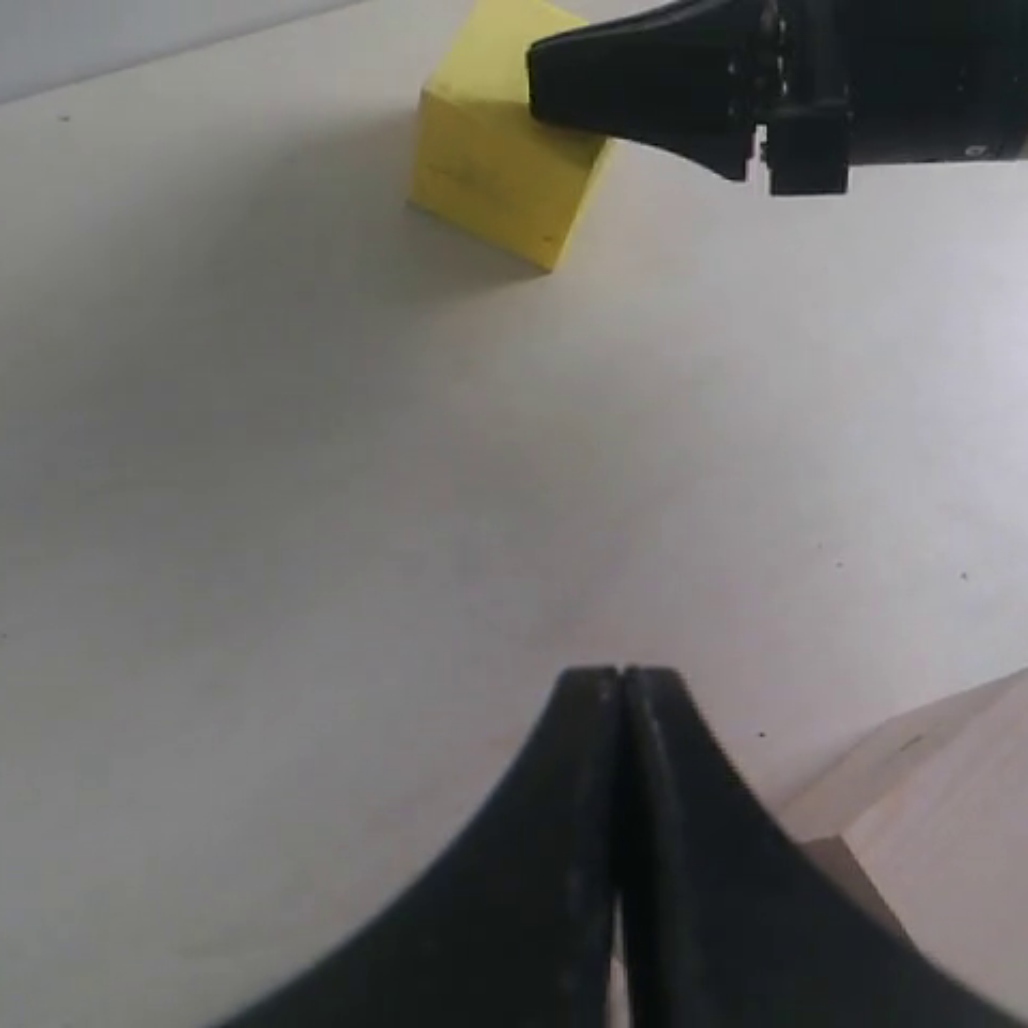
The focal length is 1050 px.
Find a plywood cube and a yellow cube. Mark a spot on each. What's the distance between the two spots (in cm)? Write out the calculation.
Plywood cube: at (981, 825), depth ≈ 26.6 cm
Yellow cube: at (506, 176), depth ≈ 35.3 cm
Gap in the image plane ≈ 22.7 cm
Depth gap = 35.3 - 26.6 = 8.7 cm
Straight-line distance = √(gap in the image plane² + depth gap²) = √(22.7² + 8.7²) = 24.3 cm
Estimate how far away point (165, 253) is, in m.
0.355
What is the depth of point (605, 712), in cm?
10.3
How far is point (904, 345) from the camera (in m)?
0.426
